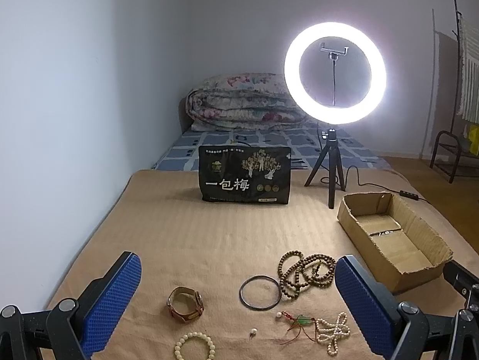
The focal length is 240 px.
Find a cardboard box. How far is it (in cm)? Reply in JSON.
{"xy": [405, 254], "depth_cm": 39.8}
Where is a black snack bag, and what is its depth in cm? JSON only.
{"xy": [233, 173], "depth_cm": 60.1}
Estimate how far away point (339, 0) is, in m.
1.260
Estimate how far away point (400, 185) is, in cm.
68.7
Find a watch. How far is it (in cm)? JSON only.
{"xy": [183, 316], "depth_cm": 31.2}
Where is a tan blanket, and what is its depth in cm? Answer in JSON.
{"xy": [188, 241], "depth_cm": 48.5}
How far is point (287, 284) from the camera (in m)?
0.377
